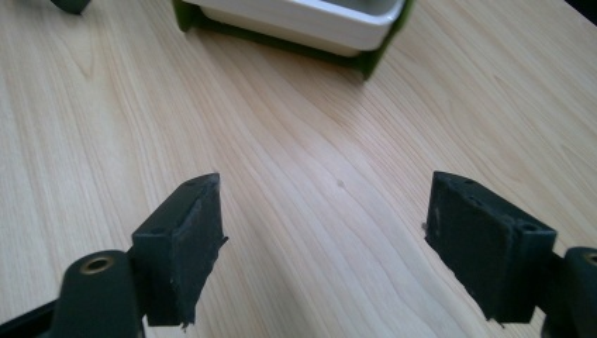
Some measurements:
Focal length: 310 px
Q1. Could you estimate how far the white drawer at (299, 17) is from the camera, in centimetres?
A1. 18.9 centimetres

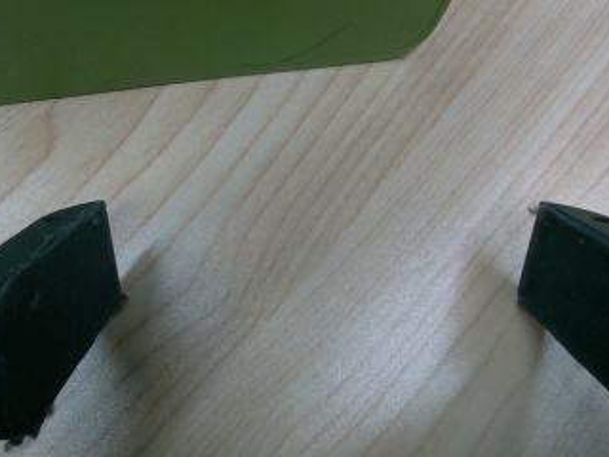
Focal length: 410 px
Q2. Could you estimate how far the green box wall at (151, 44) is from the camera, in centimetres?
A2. 10.4 centimetres

